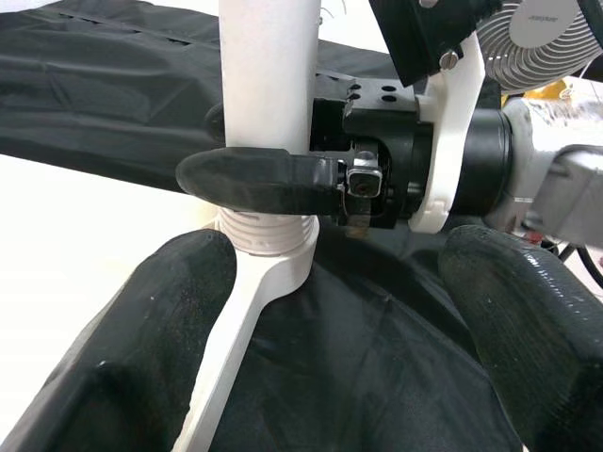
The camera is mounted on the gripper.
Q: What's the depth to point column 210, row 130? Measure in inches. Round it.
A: 7 inches
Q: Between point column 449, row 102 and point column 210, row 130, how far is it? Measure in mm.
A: 116 millimeters
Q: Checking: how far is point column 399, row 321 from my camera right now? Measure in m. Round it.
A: 0.21 meters
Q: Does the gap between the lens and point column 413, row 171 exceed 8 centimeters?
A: yes
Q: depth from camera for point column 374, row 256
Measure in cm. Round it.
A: 24 centimeters
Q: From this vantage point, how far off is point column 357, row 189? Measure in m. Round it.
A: 0.13 meters
